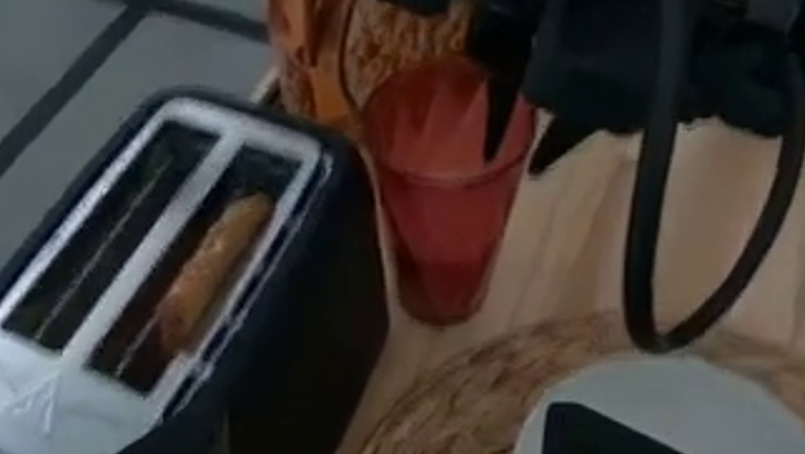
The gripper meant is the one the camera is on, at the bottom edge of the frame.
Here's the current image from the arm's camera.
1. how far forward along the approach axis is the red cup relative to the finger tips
307 mm
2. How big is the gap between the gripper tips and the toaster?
243 mm
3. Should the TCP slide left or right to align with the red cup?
Right
